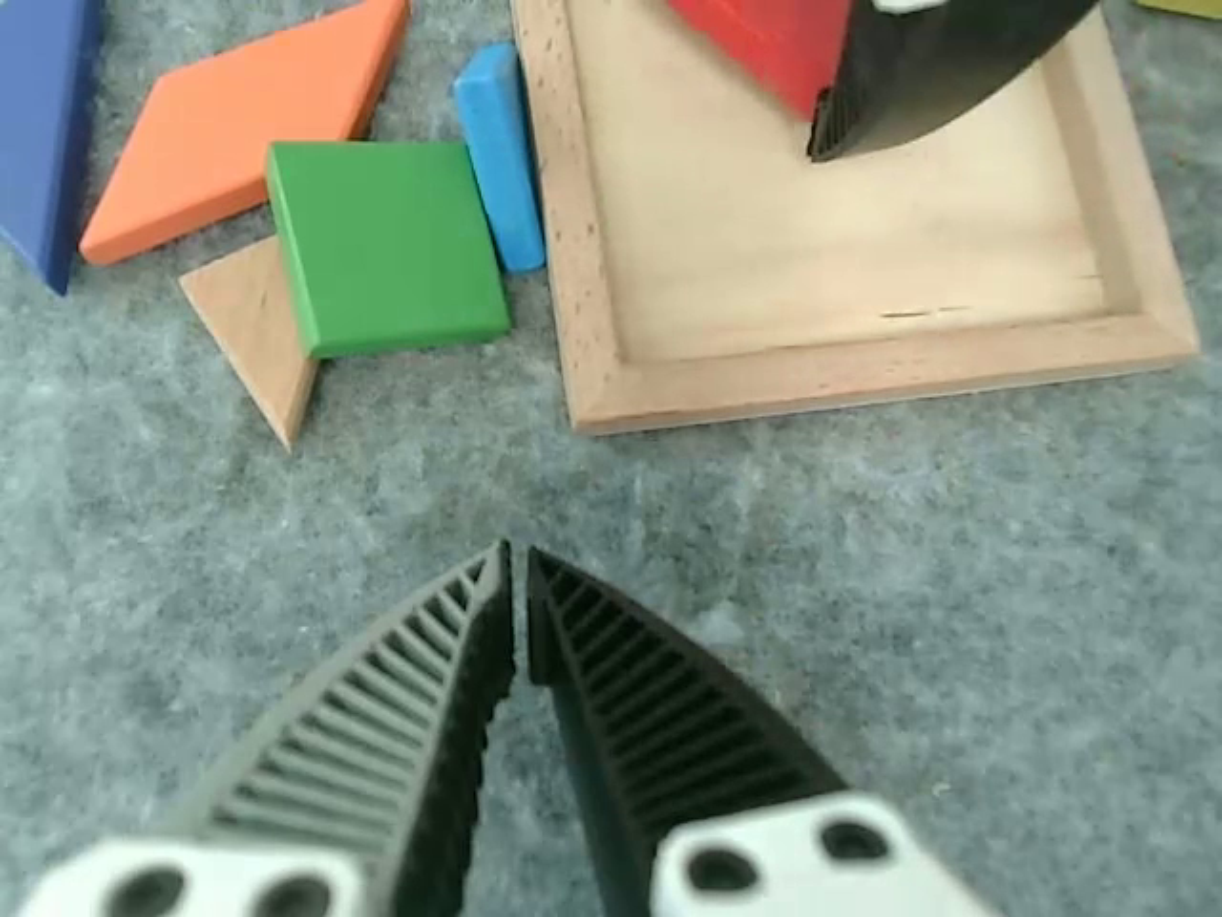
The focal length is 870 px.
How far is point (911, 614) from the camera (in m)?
0.154
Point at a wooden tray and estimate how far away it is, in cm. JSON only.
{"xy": [590, 285], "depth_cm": 15.4}
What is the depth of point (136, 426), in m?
0.147
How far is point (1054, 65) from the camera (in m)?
0.174
